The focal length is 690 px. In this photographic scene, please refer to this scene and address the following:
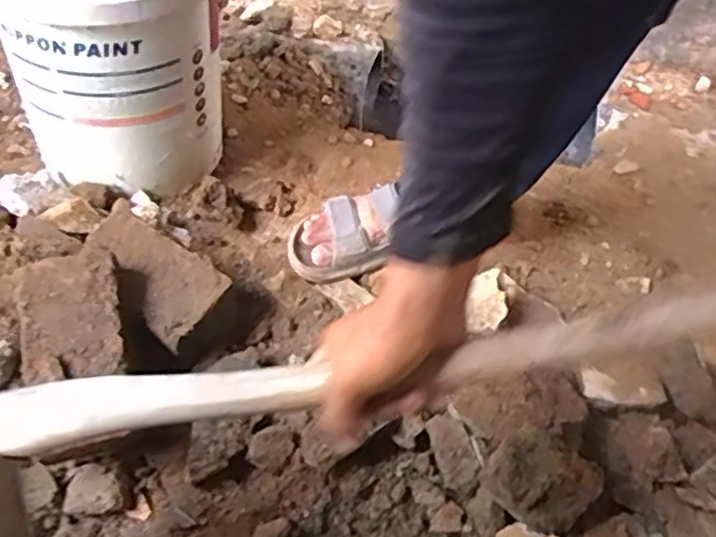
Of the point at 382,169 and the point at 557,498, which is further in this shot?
the point at 382,169

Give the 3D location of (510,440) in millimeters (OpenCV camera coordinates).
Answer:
(152, 169, 705)

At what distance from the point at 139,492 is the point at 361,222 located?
16.12 inches

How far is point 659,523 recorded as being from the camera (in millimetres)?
713

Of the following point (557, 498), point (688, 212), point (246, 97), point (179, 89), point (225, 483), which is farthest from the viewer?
point (246, 97)

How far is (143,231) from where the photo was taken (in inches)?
32.79

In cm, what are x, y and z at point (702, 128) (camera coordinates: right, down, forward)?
(58.0, -23.6, 114.8)

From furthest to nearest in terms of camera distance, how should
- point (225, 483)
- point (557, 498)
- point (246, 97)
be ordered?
point (246, 97) → point (225, 483) → point (557, 498)

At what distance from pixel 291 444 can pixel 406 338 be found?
1.191 feet

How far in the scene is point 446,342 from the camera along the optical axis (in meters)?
0.469

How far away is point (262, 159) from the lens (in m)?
1.083

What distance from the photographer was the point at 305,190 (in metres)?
1.030

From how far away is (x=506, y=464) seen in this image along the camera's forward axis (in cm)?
69.2

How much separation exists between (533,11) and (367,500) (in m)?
0.564

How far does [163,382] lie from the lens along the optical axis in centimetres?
51.9

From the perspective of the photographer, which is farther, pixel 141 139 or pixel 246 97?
pixel 246 97

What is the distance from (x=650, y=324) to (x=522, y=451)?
29.2 centimetres

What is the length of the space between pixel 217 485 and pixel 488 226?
463 mm

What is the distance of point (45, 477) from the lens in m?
0.714

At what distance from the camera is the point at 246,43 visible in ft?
4.023

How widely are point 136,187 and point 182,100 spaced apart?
0.151 metres

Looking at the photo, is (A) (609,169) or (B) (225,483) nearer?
(B) (225,483)

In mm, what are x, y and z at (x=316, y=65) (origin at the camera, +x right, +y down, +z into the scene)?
(-76, -369, 1220)
